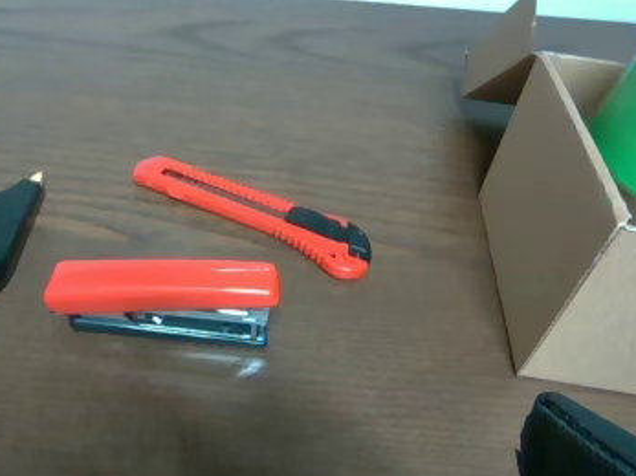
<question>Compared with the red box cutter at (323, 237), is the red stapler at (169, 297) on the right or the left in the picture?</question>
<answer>left</answer>
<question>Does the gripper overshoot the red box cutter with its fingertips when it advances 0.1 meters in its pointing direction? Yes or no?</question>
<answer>No</answer>
